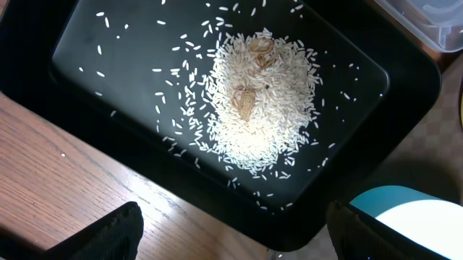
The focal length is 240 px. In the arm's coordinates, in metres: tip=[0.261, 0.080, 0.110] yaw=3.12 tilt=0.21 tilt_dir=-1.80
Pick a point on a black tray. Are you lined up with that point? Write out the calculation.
Black tray: pixel (396, 87)
Where the gripper would land: (226, 136)
Gap right in the image ≈ 0.143 m
Gap up in the image ≈ 0.044 m
Image right, in the arm's axes = (cos(yaw), sin(yaw)) = (cos(3.12), sin(3.12)) = (-1.000, 0.022)
Image up, in the arm's axes = (-sin(yaw), cos(yaw)) = (-0.022, -1.000)
Move = gap right · image right + gap up · image up = 0.143 · (-1.000, 0.022) + 0.044 · (-0.022, -1.000) = (-0.144, -0.041) m
New position = tip + move = (0.261, 0.080) + (-0.144, -0.041) = (0.117, 0.039) m
Length of the move = √((-0.144)² + (-0.041)²) = 0.150 m
Lined up (within 0.02 m)? 0.150 ≥ 0.02, so no
